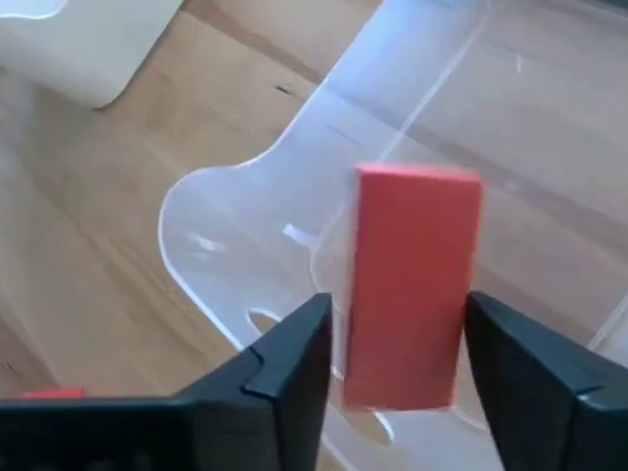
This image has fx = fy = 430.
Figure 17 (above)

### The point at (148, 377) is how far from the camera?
23.4 centimeters

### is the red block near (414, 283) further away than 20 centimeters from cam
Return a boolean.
False

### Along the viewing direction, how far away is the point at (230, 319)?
22.2 centimeters

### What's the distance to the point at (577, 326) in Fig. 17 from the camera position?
15.1 centimeters

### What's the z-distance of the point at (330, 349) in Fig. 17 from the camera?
9.6 centimeters

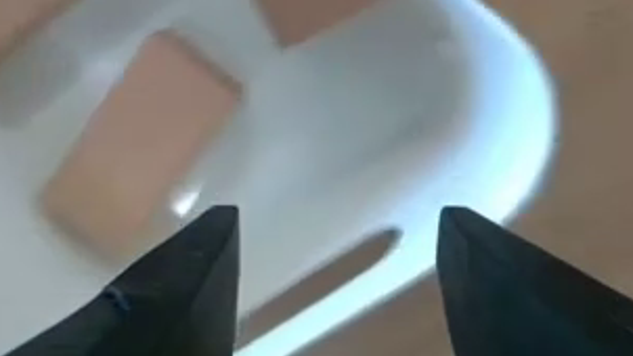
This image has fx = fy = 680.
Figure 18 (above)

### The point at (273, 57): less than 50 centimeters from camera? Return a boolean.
True

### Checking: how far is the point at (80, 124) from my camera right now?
20.6 centimeters

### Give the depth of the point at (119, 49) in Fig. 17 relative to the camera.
30.0 centimeters

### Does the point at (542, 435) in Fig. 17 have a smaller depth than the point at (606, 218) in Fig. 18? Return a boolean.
True

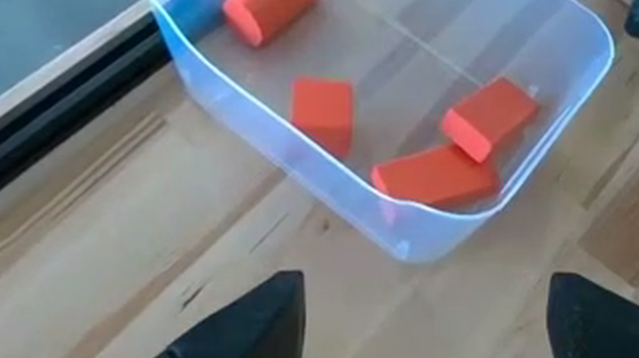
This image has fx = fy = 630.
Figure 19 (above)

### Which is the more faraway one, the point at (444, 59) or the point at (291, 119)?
The point at (444, 59)

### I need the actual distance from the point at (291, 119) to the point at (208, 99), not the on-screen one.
5.1 centimeters

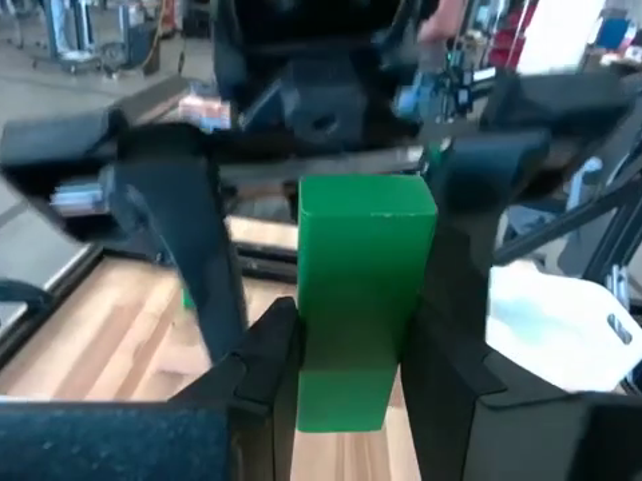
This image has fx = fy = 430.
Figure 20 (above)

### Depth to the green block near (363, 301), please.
9.1 centimeters

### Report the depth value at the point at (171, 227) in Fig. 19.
31.7 centimeters

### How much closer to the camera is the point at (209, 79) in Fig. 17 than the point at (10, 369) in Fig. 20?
15.9 centimeters

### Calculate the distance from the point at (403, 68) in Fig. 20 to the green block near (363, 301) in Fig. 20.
8.4 centimeters

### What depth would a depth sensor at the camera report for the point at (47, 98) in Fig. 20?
399.5 centimeters

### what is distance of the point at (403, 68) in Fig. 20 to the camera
13.8 centimeters

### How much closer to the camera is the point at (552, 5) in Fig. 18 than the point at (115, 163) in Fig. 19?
14.2 centimeters

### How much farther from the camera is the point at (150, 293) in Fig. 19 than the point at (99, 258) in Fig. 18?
9.5 centimeters

